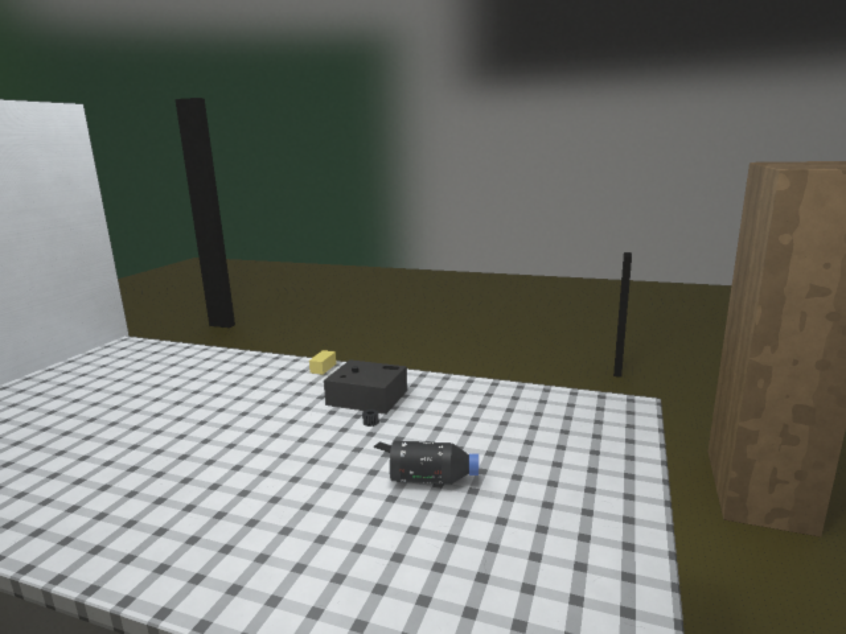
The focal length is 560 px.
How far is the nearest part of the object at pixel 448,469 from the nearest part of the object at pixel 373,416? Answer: 13.5 cm
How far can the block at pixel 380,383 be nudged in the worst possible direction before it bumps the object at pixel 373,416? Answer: 2.2 cm
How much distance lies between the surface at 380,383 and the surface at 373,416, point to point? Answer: 7.1 cm
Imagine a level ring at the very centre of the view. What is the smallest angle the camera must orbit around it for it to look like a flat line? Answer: 18 degrees
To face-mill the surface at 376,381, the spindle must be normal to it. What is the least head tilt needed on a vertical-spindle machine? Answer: 2 degrees
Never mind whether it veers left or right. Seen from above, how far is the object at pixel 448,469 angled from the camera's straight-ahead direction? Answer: 82 degrees
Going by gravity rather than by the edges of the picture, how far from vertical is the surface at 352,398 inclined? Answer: 0 degrees
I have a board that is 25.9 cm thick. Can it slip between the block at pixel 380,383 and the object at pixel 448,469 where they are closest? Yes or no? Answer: no
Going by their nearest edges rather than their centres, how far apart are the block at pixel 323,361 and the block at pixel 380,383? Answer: 7.9 cm
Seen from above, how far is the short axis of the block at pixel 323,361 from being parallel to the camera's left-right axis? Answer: 20 degrees
